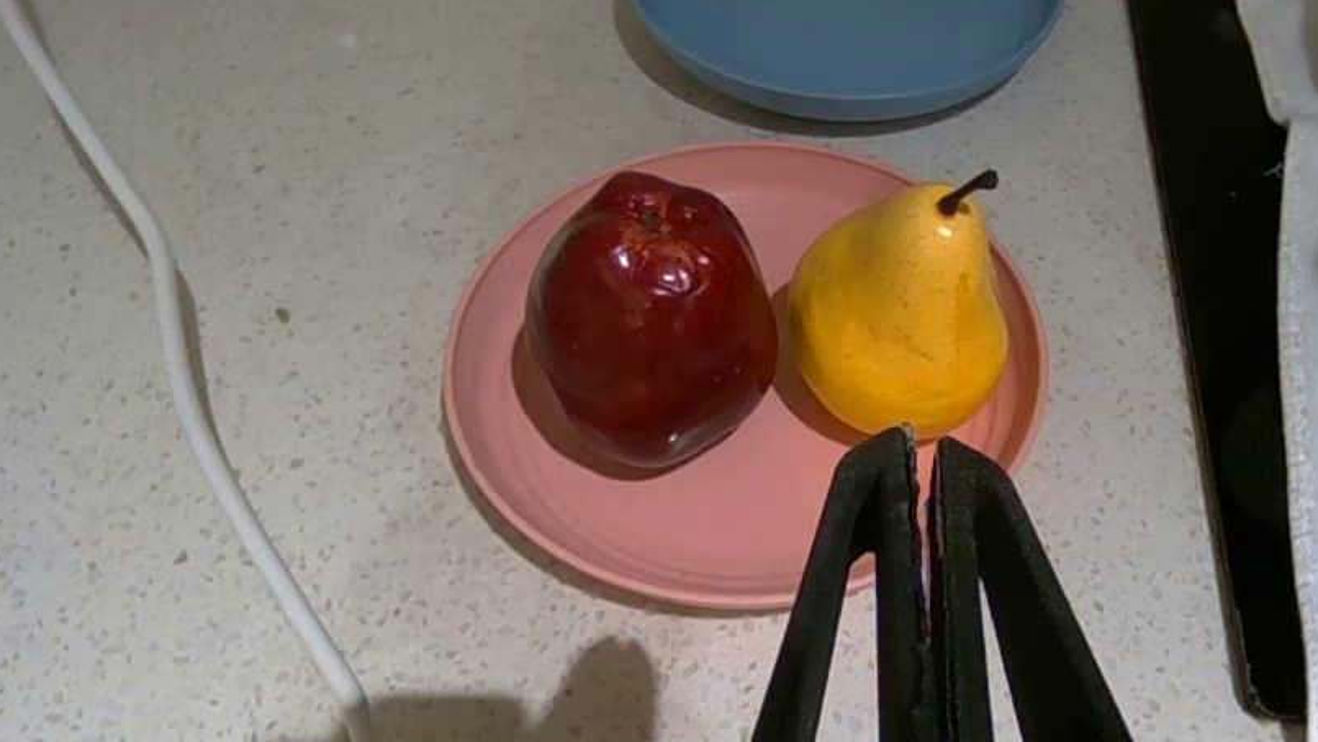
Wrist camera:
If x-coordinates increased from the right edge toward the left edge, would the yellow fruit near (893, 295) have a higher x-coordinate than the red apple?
No.
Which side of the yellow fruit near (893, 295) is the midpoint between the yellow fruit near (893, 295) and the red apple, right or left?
Left.
